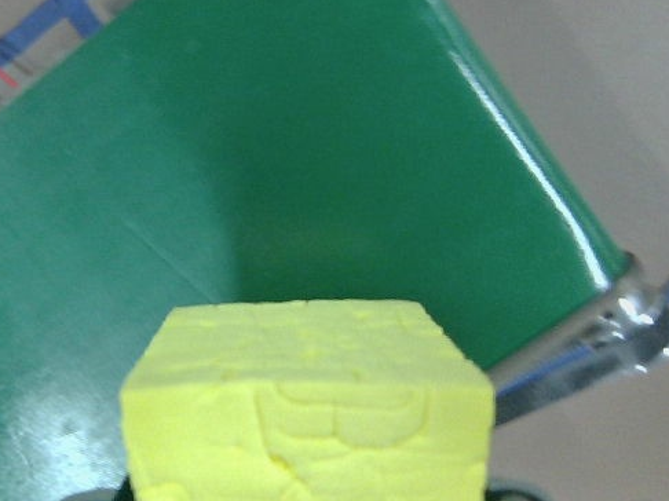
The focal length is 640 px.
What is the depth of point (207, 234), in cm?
19.2
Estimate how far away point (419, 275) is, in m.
0.188
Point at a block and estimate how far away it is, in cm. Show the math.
Position in the image: (234, 392)
Edge pixels: (123, 422), (492, 422)
Size in pixels = 492 - 123 = 369 px
Physical size ~ 6.2 cm
Depth = focal length * physical size / size in pixels = 640 * 6.2 / 369 = 10.8 cm
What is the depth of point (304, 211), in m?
0.189
